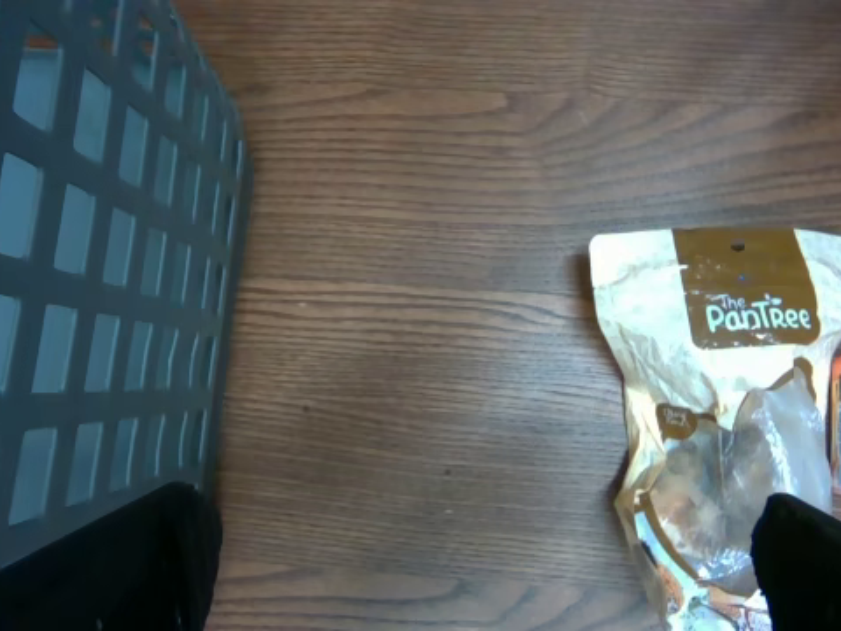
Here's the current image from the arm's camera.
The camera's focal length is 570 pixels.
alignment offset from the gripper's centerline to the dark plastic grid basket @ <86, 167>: Left by 12.2 centimeters and up by 3.7 centimeters.
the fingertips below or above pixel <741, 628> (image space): Above.
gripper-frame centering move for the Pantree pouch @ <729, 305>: Right by 12.3 centimeters and down by 4.6 centimeters.
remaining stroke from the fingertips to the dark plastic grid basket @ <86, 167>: 10.7 centimeters.
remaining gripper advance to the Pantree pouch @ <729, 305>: 18.4 centimeters.
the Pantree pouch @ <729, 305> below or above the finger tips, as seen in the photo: Above.
